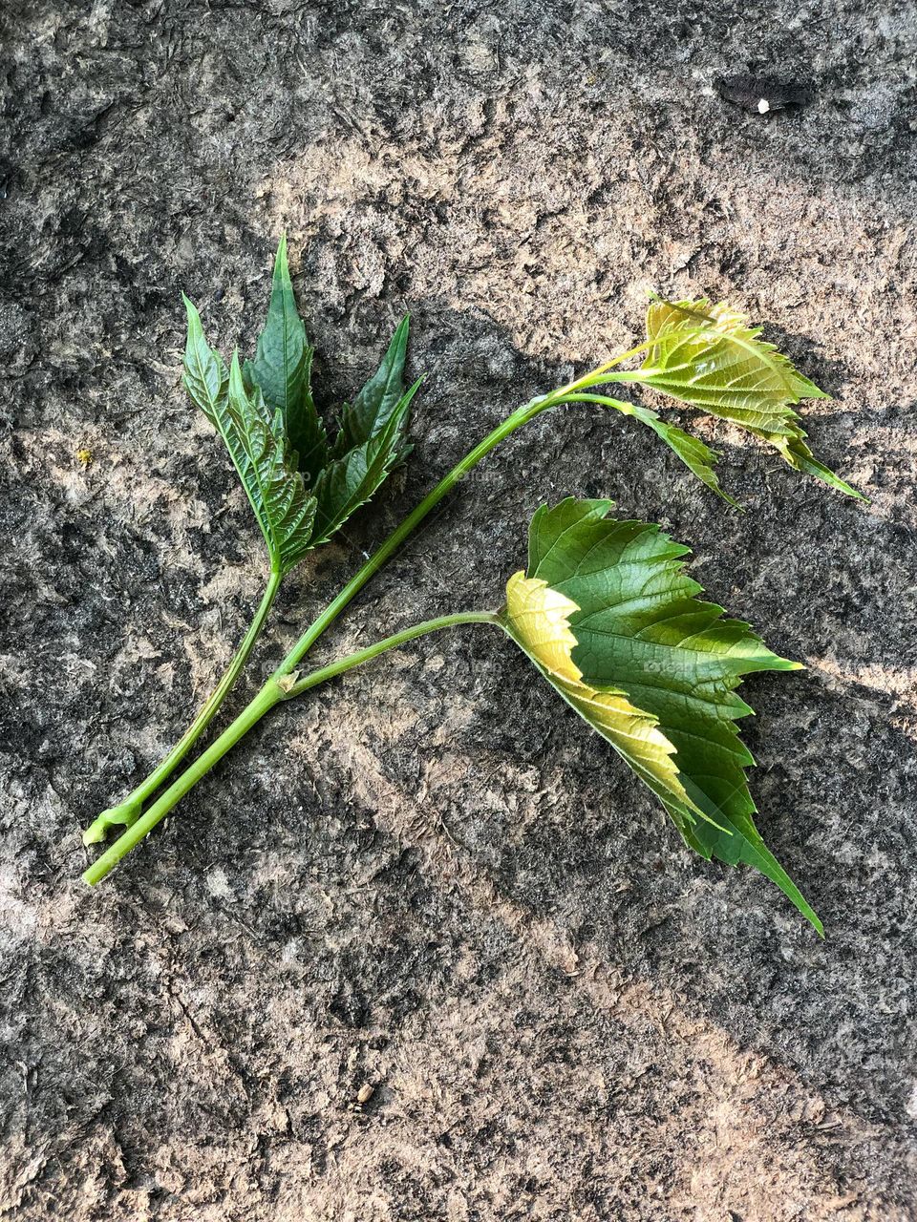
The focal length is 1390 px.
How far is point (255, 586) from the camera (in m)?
0.31
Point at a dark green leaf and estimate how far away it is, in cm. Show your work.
Pixel: (252, 446)
Endpoints: (186, 297), (304, 554)
Span in the image = √((304 - 186)² + (554 - 297)²) = 283 px
Real span ≈ 5.9 cm
Depth = focal length × real span / span in the image = 1390 × 5.9 / 283 = 29.0 cm
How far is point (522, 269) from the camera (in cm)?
32.1
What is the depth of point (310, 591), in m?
0.31
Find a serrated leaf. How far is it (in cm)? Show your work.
Pixel: (647, 668)
Endpoints: (544, 507), (820, 929)
Span in the image = √((820 - 544)² + (929 - 507)²) = 504 px
Real span ≈ 10.6 cm
Depth = focal length × real span / span in the image = 1390 × 10.6 / 504 = 29.2 cm
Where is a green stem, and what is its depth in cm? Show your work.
Pixel: (343, 600)
Endpoints: (88, 878), (646, 341)
Span in the image = √((646 - 88)² + (878 - 341)²) = 774 px
Real span ≈ 16.9 cm
Depth = focal length × real span / span in the image = 1390 × 16.9 / 774 = 30.4 cm
